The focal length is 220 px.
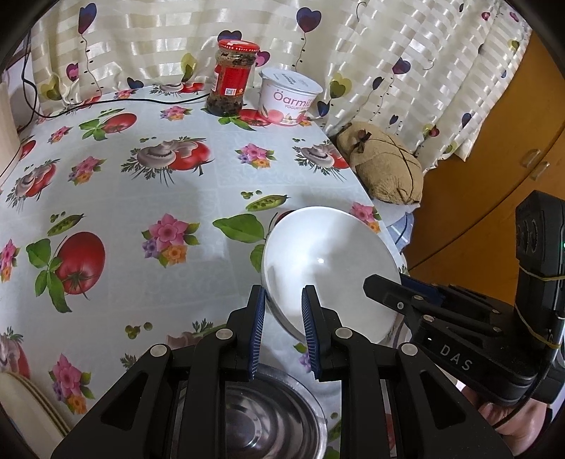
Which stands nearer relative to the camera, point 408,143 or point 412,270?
point 408,143

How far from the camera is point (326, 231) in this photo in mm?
177

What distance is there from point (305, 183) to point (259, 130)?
0.432 ft

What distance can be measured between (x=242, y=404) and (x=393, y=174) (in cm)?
55.8

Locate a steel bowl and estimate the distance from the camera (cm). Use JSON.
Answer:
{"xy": [272, 417], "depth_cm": 13.4}

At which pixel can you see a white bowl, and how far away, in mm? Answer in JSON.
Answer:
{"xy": [328, 261], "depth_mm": 184}

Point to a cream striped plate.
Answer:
(21,406)

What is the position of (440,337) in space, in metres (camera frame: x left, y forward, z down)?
(-0.076, 0.075, 0.048)

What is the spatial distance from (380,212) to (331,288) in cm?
46.3

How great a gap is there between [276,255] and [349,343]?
8.9cm

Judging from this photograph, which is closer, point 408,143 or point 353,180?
point 353,180

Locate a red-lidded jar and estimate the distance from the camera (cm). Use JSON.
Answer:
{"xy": [231, 81], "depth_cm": 26.9}

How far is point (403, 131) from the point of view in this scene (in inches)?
25.91

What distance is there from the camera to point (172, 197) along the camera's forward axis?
213mm

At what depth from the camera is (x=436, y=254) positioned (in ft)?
2.53

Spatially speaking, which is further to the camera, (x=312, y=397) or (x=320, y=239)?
(x=320, y=239)

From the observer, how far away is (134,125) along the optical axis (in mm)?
255

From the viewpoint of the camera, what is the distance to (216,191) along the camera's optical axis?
23.5 centimetres

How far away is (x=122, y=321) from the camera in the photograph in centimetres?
13.6

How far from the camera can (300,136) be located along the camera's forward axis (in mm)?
357

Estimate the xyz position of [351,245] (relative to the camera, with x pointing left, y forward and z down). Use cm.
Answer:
(-6.1, 18.1, 0.7)

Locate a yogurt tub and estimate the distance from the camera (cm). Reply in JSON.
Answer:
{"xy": [290, 97], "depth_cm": 30.7}

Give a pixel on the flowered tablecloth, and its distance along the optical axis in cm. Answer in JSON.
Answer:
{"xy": [141, 184], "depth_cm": 20.8}
